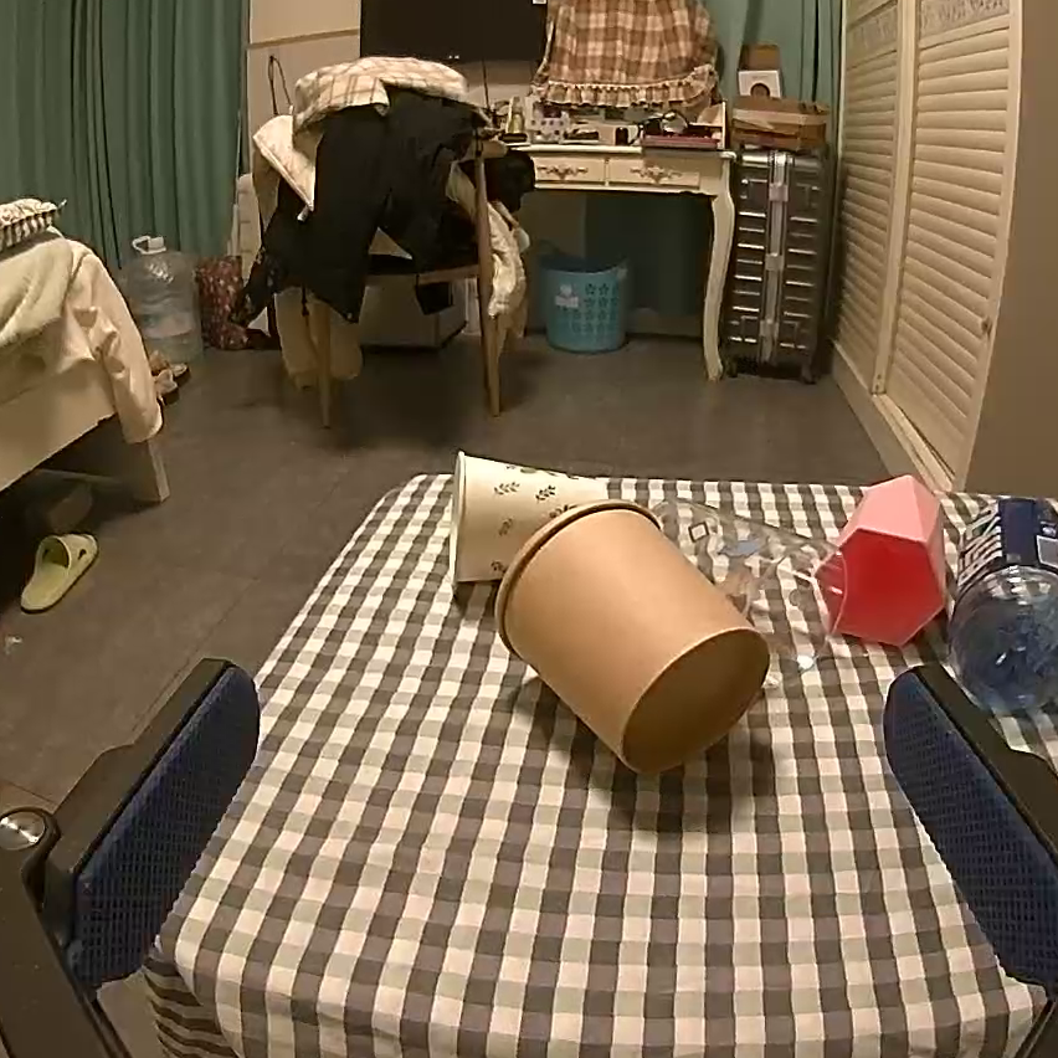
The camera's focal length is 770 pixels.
What distance is the blue basket from the camera at?
A) 1.2 m B) 2.4 m C) 0.5 m D) 0.3 m
Answer: B
check: width of the brown paper cup near (657, 663) < 0.2 m?
A) No B) Yes
Answer: B
The brown paper cup near (657, 663) — how long is it? A rough figure will do.
Answer: 0.1 m
Next: the brown paper cup near (657, 663) or the silver suitcase, which is closer to the camera?
A) the brown paper cup B) the silver suitcase
Answer: A
